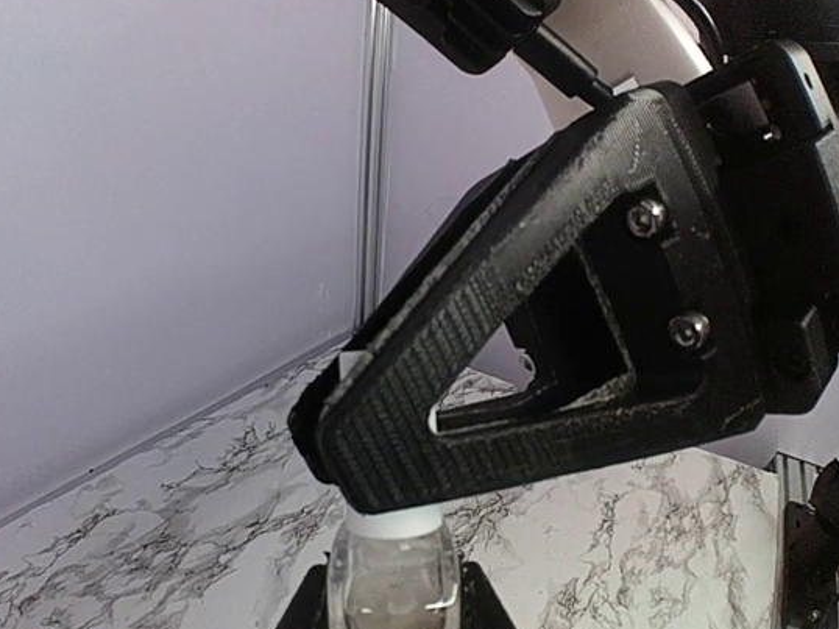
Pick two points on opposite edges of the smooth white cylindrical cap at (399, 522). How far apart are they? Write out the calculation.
Real span ≈ 1.6 cm
Edge pixels: (346, 522), (442, 522)
Span in the image = 442 - 346 = 96 px
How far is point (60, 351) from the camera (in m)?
0.51
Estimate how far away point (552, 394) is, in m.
0.11
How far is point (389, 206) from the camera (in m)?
0.87
